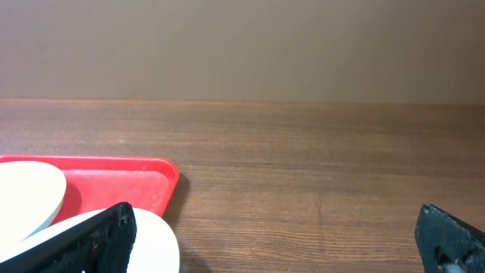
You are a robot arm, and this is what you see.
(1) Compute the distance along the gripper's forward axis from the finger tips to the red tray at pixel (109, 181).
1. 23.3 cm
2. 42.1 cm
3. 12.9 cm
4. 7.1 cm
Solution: 1
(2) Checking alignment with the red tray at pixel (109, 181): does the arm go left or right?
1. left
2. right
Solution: 1
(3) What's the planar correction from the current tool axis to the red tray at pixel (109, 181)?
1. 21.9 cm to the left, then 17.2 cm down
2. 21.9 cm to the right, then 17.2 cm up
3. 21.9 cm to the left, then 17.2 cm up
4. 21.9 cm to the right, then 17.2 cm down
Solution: 1
